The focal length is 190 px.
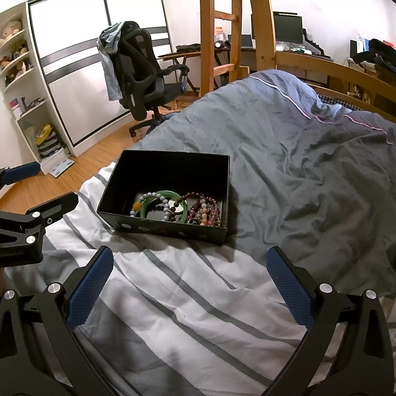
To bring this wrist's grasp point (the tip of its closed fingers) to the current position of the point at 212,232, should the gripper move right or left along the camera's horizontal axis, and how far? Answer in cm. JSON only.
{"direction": "right", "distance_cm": 2.2}

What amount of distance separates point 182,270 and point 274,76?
65.1 cm

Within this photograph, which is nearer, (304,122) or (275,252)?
(275,252)

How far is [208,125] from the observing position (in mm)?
400

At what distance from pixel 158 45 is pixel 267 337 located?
9.281 ft

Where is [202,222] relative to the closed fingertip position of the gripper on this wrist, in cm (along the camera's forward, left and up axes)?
(15.1, -1.1, 0.0)

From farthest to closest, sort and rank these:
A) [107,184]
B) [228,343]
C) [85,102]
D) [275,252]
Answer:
[85,102] > [107,184] > [228,343] > [275,252]

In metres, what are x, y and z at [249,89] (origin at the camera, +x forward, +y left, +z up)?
(0.459, -0.149, 0.306)

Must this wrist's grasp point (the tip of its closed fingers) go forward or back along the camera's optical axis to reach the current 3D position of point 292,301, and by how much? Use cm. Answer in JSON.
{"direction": "back", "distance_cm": 5.8}

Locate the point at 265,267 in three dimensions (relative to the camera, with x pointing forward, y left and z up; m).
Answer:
(0.222, -0.087, -0.090)

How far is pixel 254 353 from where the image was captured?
126 mm

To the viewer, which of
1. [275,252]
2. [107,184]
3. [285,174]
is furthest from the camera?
[285,174]

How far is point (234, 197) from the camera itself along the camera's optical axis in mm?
298

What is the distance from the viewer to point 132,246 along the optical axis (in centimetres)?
25.6

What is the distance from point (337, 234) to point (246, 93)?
1.385 ft

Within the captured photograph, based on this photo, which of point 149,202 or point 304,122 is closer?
point 149,202

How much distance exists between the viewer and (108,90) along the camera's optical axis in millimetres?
1114

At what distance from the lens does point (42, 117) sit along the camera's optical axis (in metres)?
1.347

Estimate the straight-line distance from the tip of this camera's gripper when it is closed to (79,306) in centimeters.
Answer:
8.5

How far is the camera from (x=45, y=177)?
1.507 m

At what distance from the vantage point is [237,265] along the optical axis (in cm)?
22.9

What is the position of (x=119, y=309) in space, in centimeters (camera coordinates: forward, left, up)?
(17.9, 9.1, -13.1)

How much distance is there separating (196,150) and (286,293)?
0.316 meters

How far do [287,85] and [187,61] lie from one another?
2.076m

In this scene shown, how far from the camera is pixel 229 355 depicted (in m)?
0.136

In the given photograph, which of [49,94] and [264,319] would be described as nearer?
[264,319]
